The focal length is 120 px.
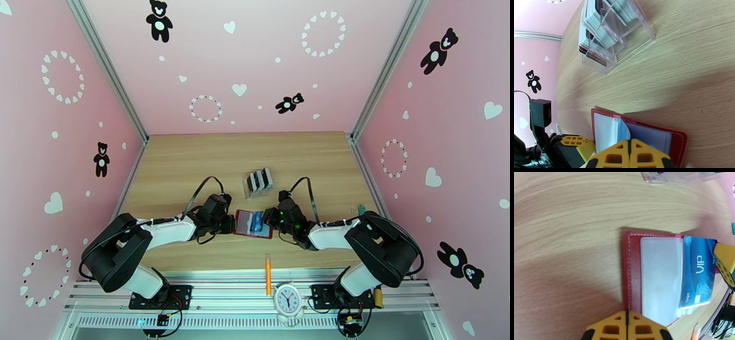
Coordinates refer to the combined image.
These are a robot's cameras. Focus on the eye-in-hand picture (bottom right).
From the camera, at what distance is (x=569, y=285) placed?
0.07 meters

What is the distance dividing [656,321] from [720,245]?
0.12 meters

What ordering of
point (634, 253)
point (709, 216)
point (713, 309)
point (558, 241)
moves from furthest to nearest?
1. point (713, 309)
2. point (709, 216)
3. point (634, 253)
4. point (558, 241)

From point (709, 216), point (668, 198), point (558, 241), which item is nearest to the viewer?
point (558, 241)

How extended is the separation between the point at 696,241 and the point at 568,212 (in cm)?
12.6

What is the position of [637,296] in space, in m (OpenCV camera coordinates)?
(0.010, 0.031, 0.092)

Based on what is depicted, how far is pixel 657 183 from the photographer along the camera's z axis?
0.10 meters

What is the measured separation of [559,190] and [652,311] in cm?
13.2

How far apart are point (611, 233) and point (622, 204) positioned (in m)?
0.03

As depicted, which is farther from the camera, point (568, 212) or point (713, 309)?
point (713, 309)

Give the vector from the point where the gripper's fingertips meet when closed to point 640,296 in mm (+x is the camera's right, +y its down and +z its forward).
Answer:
(11, -16, 3)

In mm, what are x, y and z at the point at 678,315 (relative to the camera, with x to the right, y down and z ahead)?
(67, 73, 121)

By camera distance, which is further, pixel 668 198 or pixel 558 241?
pixel 668 198

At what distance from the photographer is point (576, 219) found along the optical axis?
0.240 ft

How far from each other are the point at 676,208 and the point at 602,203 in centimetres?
8.7

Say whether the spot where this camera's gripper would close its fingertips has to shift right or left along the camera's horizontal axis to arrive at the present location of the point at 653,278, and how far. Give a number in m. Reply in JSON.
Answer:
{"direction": "right", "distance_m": 0.021}

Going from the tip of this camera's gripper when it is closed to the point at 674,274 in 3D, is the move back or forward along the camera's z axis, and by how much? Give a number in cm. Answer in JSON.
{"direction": "forward", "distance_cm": 1.8}

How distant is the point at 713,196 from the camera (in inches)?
7.52

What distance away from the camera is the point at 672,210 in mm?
113

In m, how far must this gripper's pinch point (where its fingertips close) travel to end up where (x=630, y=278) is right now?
0.03

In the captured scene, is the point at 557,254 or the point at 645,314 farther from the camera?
the point at 645,314

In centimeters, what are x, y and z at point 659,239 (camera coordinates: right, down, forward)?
(3.0, -1.7, 9.9)

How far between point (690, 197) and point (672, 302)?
0.15 m

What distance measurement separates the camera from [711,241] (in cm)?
11.1

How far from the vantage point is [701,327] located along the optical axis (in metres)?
0.15

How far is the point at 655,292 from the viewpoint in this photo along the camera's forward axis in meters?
0.10

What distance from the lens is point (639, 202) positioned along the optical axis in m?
0.09
